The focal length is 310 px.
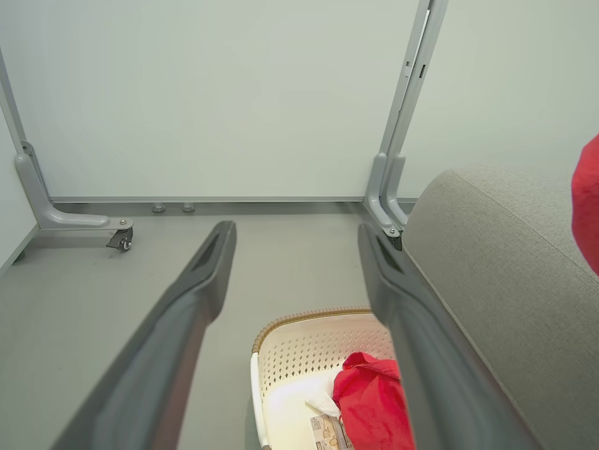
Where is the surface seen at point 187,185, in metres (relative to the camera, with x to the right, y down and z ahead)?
(-0.323, -0.113, 0.864)

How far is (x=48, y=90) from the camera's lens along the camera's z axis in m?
0.65

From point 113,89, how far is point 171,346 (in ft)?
2.67

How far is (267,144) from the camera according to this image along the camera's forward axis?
851 mm

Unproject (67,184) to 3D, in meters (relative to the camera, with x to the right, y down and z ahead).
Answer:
(-0.622, -0.109, 0.776)

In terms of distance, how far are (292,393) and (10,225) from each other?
0.65 m

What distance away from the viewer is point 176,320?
0.230ft

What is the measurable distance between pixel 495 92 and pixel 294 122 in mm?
625

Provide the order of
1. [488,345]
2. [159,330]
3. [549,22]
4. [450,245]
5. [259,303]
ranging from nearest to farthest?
[159,330] < [488,345] < [450,245] < [259,303] < [549,22]

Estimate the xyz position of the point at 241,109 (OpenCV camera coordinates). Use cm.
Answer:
(-15.1, -30.2, 77.7)

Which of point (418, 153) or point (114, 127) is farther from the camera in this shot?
point (418, 153)

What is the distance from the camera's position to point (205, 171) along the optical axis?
33.58 inches

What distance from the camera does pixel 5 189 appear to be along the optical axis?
1.869 feet

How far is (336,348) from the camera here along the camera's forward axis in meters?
0.56

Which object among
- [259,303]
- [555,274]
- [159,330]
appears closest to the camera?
[159,330]

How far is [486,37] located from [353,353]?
0.89 m

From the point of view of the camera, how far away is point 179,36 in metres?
0.65

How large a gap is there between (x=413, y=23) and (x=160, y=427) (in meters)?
0.95

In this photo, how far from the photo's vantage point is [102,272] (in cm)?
70.8

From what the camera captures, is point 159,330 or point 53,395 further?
point 53,395

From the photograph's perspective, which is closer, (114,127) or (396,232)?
(114,127)

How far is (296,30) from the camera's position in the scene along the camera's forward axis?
2.312 ft

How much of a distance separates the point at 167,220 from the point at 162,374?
929 mm
